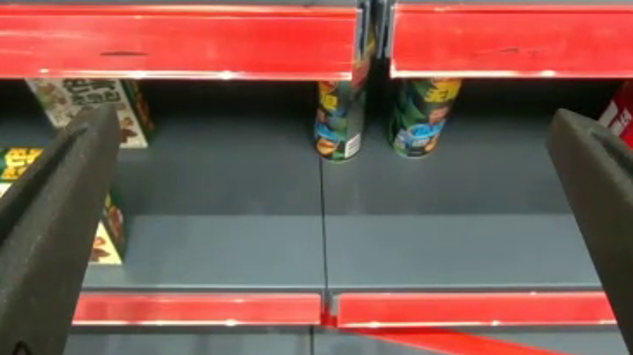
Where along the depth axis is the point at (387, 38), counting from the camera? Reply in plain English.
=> From where the picture was taken, the point at (387, 38) is about 12.2 in away.
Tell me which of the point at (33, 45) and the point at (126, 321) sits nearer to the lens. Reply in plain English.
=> In the comparison between the point at (33, 45) and the point at (126, 321), the closer to the camera is the point at (33, 45).
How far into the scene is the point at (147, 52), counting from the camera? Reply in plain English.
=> The distance between the lens and the point at (147, 52) is 12.1 in.
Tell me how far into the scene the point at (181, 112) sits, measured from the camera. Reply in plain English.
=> The camera is separated from the point at (181, 112) by 28.6 in.
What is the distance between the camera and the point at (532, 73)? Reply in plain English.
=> The camera sees the point at (532, 73) at a depth of 12.5 in.
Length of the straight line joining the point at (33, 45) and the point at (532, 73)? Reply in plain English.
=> Measured in 3D, the distance from the point at (33, 45) to the point at (532, 73) is 11.0 in.
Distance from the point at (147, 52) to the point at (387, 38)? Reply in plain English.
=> Measured in 3D, the distance from the point at (387, 38) to the point at (147, 52) is 5.3 in.
